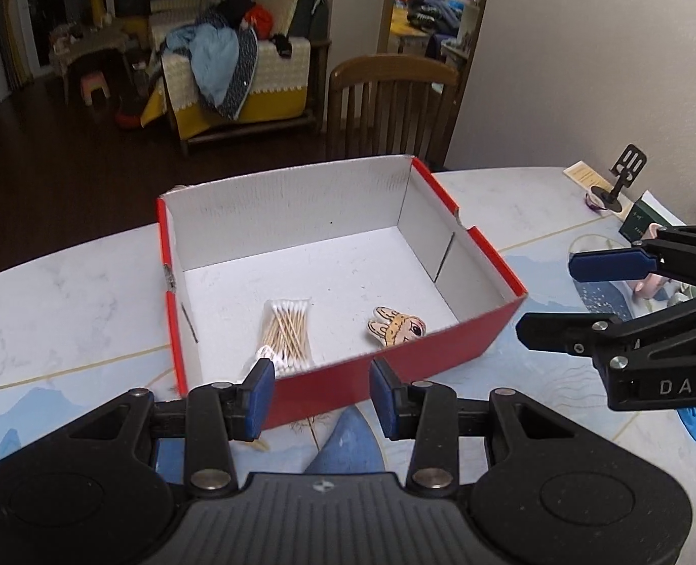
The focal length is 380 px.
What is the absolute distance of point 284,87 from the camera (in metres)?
1.63

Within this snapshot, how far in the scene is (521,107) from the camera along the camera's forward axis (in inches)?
34.58

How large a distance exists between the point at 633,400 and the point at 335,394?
0.736 feet

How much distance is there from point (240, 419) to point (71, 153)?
2426 mm

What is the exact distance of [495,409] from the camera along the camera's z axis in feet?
0.29

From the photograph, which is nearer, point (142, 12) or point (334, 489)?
point (334, 489)

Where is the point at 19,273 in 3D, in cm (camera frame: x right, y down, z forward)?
(-43.4, -1.0, 36.1)

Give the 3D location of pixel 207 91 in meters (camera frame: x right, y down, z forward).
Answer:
(-0.583, -0.806, 1.372)

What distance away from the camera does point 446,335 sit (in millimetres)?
278

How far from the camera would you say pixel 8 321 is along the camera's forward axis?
317 mm

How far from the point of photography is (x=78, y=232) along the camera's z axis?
1.35 meters

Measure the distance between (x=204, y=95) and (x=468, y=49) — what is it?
2.18 meters

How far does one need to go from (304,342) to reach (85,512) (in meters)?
0.31

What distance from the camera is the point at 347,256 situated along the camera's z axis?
1.464ft

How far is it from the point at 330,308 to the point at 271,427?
0.14 meters

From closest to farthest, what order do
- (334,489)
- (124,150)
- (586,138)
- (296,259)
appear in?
(334,489) < (296,259) < (586,138) < (124,150)

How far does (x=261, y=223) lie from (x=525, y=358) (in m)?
0.33

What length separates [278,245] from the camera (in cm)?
43.3

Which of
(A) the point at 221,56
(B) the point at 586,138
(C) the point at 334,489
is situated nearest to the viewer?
(C) the point at 334,489

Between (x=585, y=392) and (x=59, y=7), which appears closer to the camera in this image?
(x=585, y=392)

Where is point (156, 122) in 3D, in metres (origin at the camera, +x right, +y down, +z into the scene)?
(-1.146, -0.974, 1.934)

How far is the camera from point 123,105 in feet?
6.30

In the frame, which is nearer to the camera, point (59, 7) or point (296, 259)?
point (296, 259)
